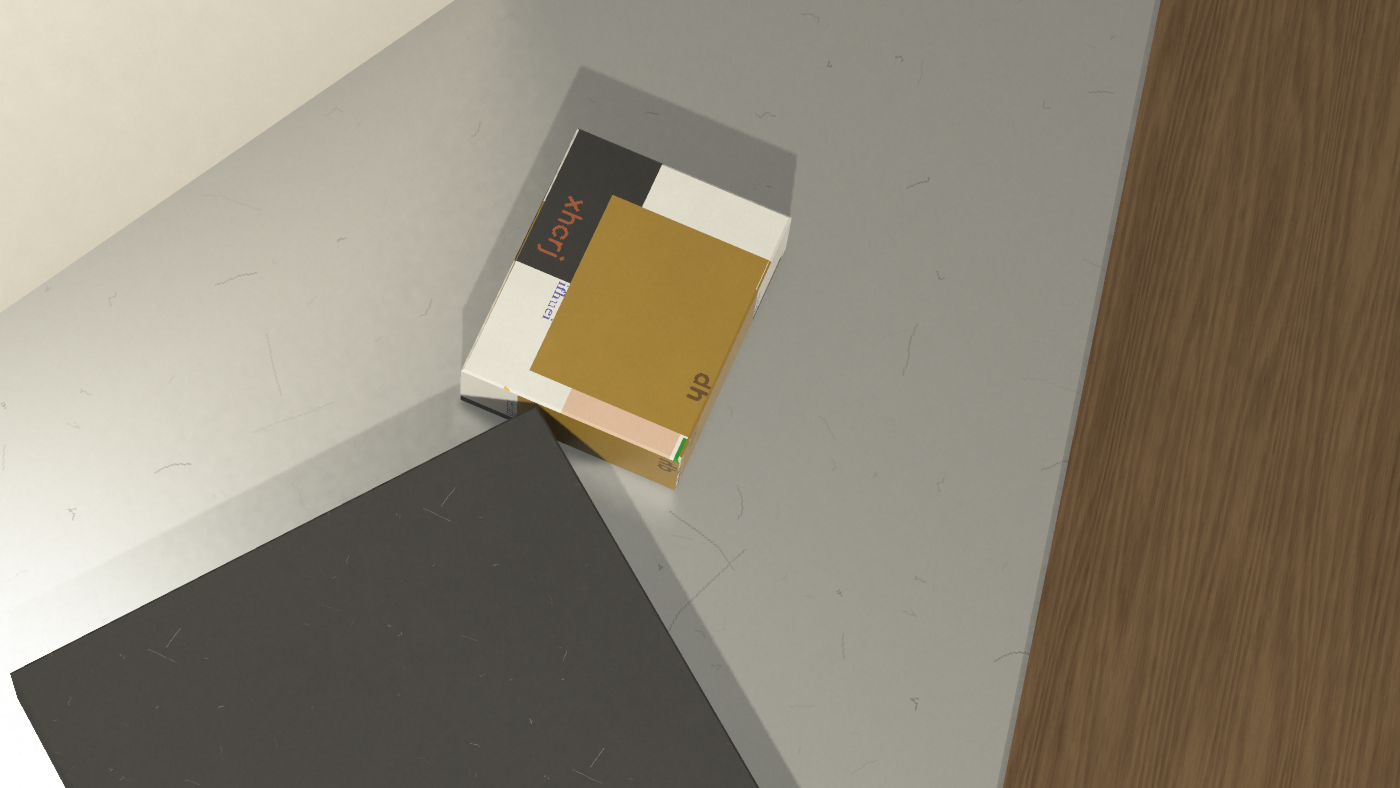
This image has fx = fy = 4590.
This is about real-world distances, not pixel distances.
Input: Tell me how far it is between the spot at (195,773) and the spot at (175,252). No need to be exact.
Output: 0.2m
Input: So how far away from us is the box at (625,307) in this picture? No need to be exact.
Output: 1.4m
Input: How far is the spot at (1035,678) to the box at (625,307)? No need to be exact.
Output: 1.0m
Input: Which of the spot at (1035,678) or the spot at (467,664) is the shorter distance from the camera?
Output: the spot at (467,664)
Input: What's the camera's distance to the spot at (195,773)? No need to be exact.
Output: 1.4m
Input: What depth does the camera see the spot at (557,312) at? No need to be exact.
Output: 1.4m
